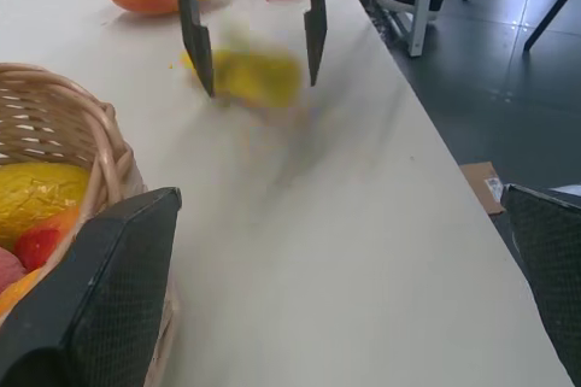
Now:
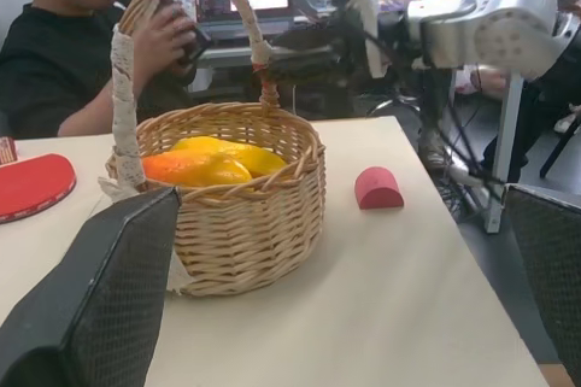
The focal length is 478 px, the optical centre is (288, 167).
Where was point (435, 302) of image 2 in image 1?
[355, 91]
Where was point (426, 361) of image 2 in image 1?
[345, 143]
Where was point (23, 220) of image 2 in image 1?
out of view
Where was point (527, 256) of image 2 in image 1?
on the gripper
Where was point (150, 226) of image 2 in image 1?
on the gripper
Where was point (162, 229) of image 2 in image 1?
on the gripper
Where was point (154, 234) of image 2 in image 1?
on the gripper
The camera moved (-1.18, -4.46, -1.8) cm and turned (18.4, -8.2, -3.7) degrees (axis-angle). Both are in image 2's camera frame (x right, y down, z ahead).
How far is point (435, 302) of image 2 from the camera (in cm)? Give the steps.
In image 1: (355, 91)
Lens distortion: small
Without the rotation = (355, 91) rotated by (-18.4, 8.2, 3.7) degrees = (427, 253)
Parallax in y = 253 - 302 = -49 px
Pixels from centre = 253 - 167 = 86 px
Depth = (focal length * move down - pixels from centre * move ahead) / parallax = (478 * (-4.46) - 86 * (-1.8)) / (-49) = (-2131.88 - (-154.8)) / (-49) = -1977.08 / (-49) = 40.3 cm
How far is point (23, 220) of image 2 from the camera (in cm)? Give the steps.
In image 1: out of view, so can't triangulate
Estimated depth: about 56.5 cm
